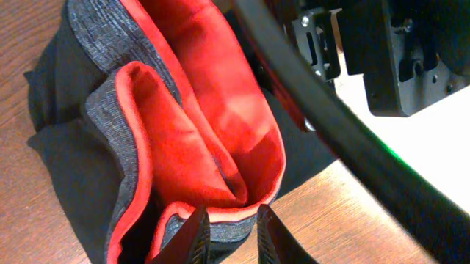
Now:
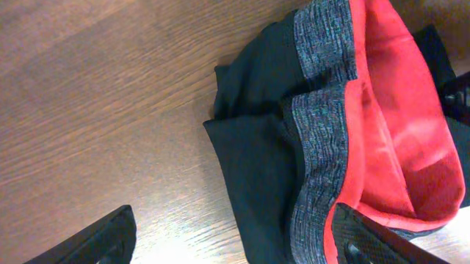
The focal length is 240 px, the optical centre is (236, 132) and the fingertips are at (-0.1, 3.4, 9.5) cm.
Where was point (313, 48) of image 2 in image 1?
[91, 34]
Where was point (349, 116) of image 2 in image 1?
[125, 108]
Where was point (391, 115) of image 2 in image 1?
[213, 95]
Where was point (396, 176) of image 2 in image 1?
[210, 164]
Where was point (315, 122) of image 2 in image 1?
[105, 120]
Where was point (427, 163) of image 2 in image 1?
[256, 141]
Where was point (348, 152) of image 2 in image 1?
[136, 150]
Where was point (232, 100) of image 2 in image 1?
[45, 109]
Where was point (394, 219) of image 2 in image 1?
[213, 213]
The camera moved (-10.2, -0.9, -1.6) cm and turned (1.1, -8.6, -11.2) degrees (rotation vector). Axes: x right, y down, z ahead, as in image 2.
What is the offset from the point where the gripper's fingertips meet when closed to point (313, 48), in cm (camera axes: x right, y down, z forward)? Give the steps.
Same point in image 1: (91, 34)
Lens distortion: small
With the camera's turn undone = (91, 34) rotated by (-1.1, 8.6, 11.2) degrees = (156, 25)
Shift in x = 156 − 313 = -157 px
Pixels from centre = 156 − 236 = -80 px
Depth = (focal length × move right − pixels from centre × move ahead) ÷ shift = (240 × (-10.2) − (-80) × (-1.6)) ÷ (-157) = (-2448 − 128) ÷ (-157) = -2576 ÷ (-157) = 16.4 cm
Right of the camera ≈ 5.3 cm
Down from the camera ≈ -5.9 cm
Offset = (right, down, depth) − fingertips = (5.3, -5.9, 16.4) − (-0.1, 3.4, 9.5) = (5.4, -9.3, 6.9) cm
Between the fingers? no
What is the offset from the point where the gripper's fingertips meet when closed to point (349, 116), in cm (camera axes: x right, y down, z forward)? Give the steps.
Same point in image 1: (125, 108)
Lens distortion: small
With the camera's turn undone = (125, 108) rotated by (-1.1, 8.6, 11.2) degrees = (172, 97)
Shift in x = 172 − 349 = -177 px
Pixels from centre = 172 − 236 = -64 px
Depth = (focal length × move right − pixels from centre × move ahead) ÷ shift = (240 × (-10.2) − (-64) × (-1.6)) ÷ (-177) = (-2448 − 102.4) ÷ (-177) = -2550.4 ÷ (-177) = 14.4 cm
Right of the camera = (x − centre x) × depth ÷ focal length = (349 − 236) × 14.4 ÷ 240 = 6.8 cm
Down from the camera = (y − centre y) × depth ÷ focal length = (116 − 132) × 14.4 ÷ 240 = -1.0 cm
Offset = (right, down, depth) − fingertips = (6.8, -1.0, 14.4) − (-0.1, 3.4, 9.5) = (6.9, -4.4, 4.9) cm
Between the fingers? no
